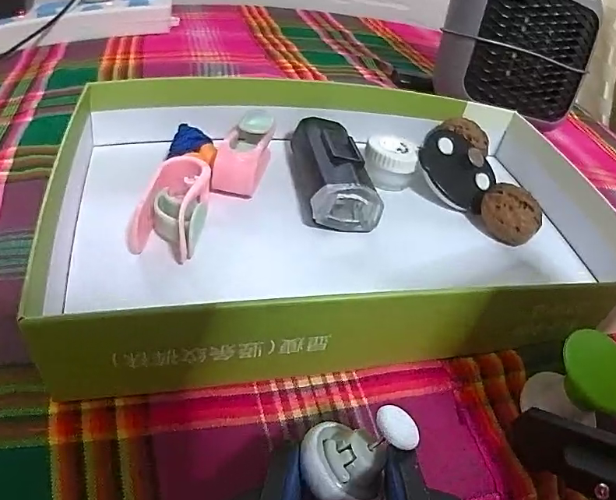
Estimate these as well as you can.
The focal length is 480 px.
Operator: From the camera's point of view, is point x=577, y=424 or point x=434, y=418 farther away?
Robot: Point x=434, y=418
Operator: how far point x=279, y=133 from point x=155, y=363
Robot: Roughly 15.4 centimetres
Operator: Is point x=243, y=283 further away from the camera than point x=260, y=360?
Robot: Yep
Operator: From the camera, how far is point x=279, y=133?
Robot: Roughly 24.2 centimetres
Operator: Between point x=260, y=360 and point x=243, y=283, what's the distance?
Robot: Roughly 4.4 centimetres
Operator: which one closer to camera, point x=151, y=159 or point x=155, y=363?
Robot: Point x=155, y=363
